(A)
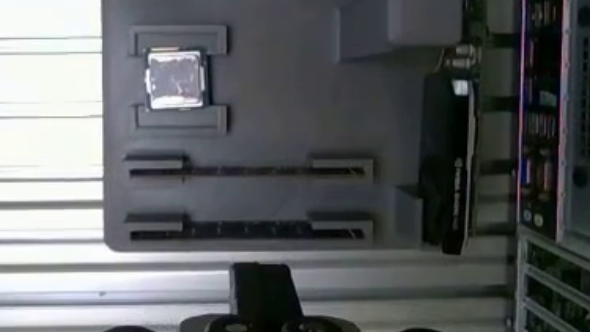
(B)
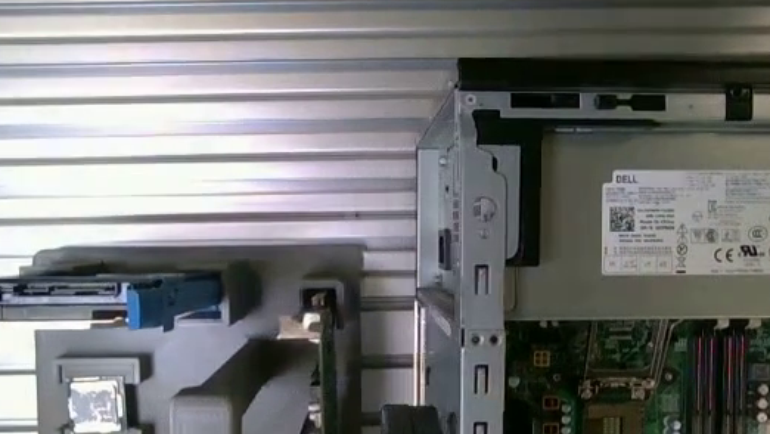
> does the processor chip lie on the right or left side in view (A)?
left
